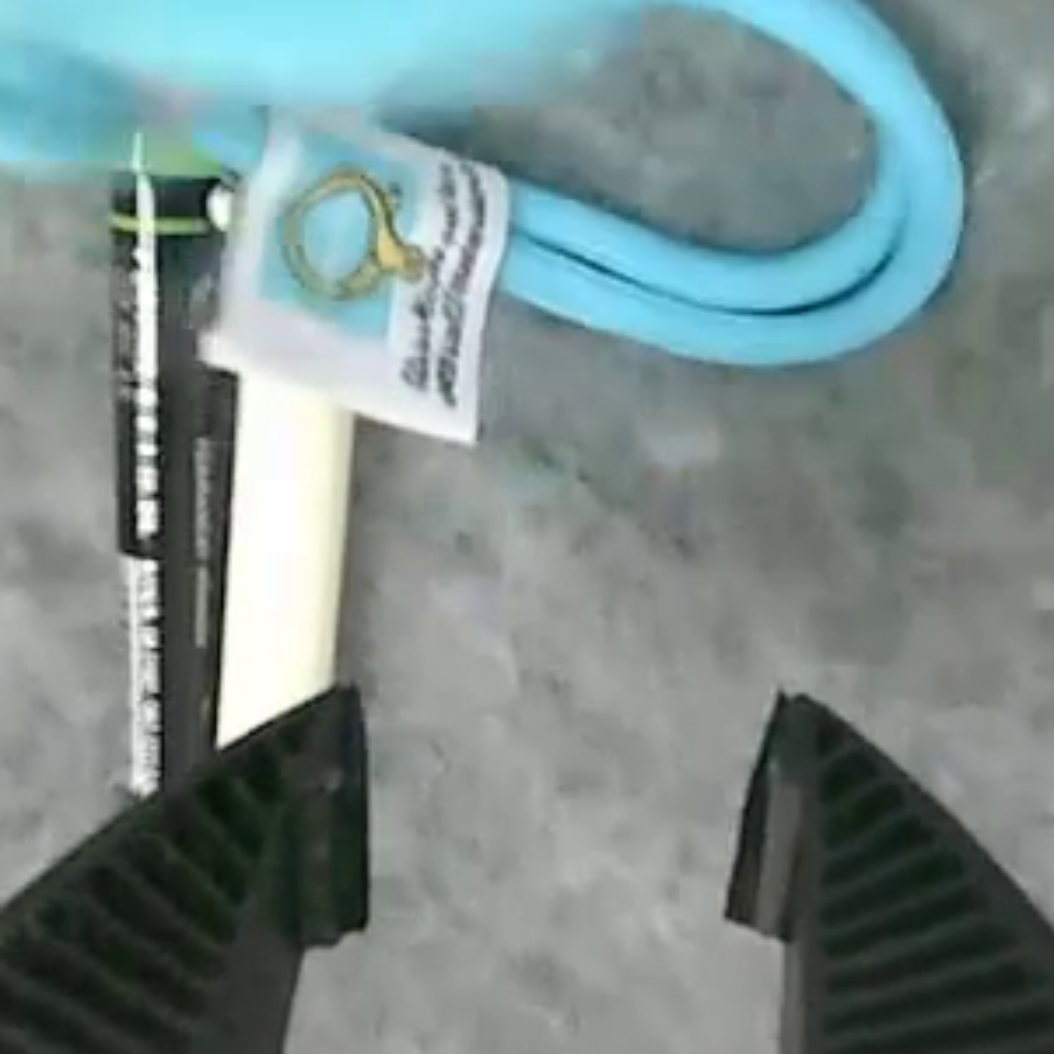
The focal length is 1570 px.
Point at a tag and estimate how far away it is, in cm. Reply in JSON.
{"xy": [369, 236], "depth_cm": 17.3}
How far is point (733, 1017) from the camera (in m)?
0.200
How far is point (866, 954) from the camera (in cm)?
10.0
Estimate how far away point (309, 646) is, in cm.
18.1
